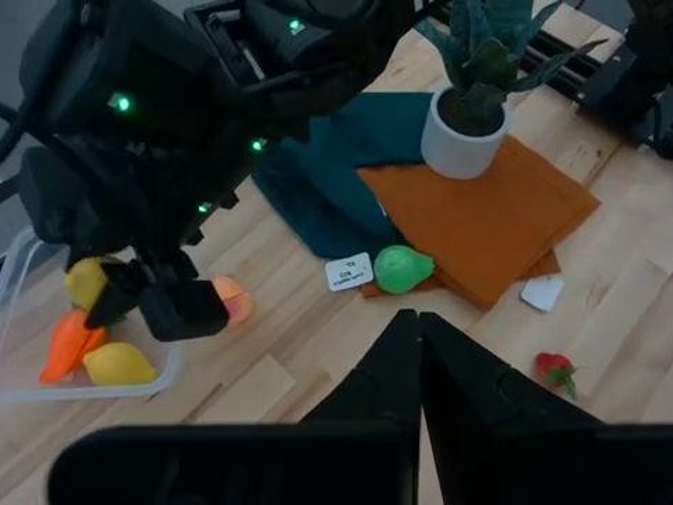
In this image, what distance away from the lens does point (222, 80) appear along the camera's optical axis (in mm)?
250

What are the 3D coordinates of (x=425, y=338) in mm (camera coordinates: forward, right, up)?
(87, 17, -17)

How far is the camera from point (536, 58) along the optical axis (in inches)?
26.01

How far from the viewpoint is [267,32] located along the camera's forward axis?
26.4 cm

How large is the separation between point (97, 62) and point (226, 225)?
13.08 inches

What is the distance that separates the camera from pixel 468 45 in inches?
17.49

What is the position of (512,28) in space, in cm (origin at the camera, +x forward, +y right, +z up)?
(42.7, 17.1, 21.8)

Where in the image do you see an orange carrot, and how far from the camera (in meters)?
(66,344), 0.441 meters

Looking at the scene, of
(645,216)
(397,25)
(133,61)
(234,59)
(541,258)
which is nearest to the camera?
(133,61)

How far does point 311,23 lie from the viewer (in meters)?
0.252

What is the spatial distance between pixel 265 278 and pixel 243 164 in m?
0.227

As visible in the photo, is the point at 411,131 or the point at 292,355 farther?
the point at 411,131

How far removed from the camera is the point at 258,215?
54.6cm

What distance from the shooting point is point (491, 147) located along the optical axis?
20.43 inches

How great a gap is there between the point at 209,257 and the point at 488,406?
489 millimetres

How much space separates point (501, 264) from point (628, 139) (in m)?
0.305

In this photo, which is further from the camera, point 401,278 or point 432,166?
point 432,166

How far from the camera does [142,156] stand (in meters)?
0.284
